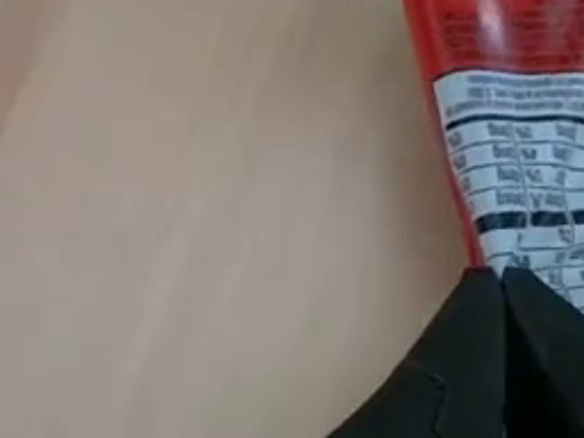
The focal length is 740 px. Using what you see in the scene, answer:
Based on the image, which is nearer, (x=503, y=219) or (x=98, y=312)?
(x=503, y=219)

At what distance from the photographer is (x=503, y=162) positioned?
0.387 ft

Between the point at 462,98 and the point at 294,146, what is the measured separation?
0.05 meters

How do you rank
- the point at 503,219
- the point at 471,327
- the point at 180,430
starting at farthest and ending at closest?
the point at 180,430, the point at 503,219, the point at 471,327

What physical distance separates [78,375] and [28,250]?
0.03 meters

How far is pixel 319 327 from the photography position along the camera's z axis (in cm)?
14.7

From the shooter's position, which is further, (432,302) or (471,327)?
(432,302)

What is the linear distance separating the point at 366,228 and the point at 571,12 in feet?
0.19

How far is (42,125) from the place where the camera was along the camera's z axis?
16.1cm

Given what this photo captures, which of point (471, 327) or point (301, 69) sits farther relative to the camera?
point (301, 69)

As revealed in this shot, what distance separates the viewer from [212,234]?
0.15 metres

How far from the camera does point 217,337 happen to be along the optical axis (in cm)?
14.7

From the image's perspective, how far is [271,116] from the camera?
159 mm

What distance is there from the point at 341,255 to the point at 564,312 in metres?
0.07

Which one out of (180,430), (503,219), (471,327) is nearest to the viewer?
(471,327)

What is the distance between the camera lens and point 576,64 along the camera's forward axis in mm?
127

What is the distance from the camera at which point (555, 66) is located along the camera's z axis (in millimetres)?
126

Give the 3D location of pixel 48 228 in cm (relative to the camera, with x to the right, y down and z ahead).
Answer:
(-4.6, 0.1, 15.5)

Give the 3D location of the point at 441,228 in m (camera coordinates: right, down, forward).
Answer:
(0.031, 0.002, 0.150)

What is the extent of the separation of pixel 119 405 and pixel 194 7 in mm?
84

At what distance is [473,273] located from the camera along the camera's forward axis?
103mm

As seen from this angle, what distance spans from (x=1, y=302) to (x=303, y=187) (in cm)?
6.0

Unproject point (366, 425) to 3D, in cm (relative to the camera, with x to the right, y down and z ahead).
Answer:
(0.7, 1.7, 6.4)
